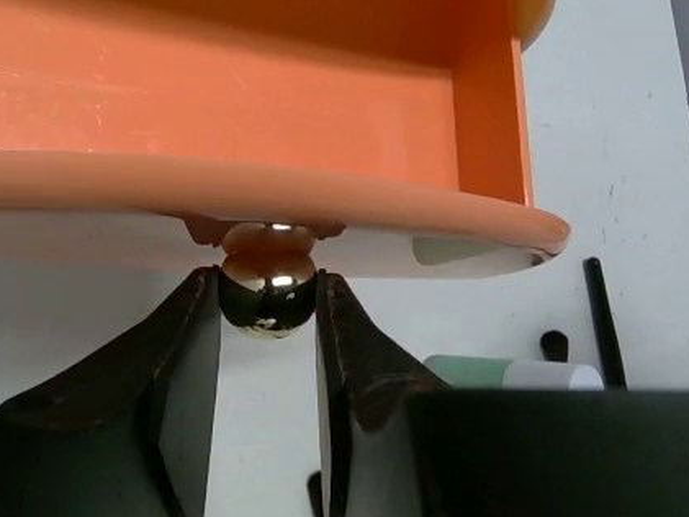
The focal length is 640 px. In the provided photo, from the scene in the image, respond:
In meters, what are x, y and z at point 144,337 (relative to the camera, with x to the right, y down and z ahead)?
(-0.031, 0.012, 0.099)

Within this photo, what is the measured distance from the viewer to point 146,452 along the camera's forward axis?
0.239ft

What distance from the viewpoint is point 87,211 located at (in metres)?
0.091

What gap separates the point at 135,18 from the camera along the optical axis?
16.2cm

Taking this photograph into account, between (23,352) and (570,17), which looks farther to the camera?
(570,17)

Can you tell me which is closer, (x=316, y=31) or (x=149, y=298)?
(x=316, y=31)

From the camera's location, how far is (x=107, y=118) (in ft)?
0.513

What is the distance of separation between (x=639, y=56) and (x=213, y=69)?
597 mm

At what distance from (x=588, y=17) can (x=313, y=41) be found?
50.3 cm

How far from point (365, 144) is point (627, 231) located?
1.559ft

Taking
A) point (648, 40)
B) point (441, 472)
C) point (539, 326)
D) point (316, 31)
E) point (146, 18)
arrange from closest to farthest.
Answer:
1. point (441, 472)
2. point (146, 18)
3. point (316, 31)
4. point (539, 326)
5. point (648, 40)

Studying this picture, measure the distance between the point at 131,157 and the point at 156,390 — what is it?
0.110 feet

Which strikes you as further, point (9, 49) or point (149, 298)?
point (149, 298)

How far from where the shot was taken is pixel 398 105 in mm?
209

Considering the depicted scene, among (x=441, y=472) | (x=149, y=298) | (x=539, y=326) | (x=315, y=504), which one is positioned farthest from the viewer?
(x=539, y=326)

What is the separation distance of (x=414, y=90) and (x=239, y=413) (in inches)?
8.85

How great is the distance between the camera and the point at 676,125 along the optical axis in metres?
0.677

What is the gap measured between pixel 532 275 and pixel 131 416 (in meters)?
0.485

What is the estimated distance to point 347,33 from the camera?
201 millimetres

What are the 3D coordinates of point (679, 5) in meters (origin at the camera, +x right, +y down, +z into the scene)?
(0.379, -0.287, 0.736)

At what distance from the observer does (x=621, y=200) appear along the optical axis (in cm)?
60.5

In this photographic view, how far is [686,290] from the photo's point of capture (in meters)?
0.651

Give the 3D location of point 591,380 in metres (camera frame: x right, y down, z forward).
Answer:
(0.133, 0.065, 0.363)
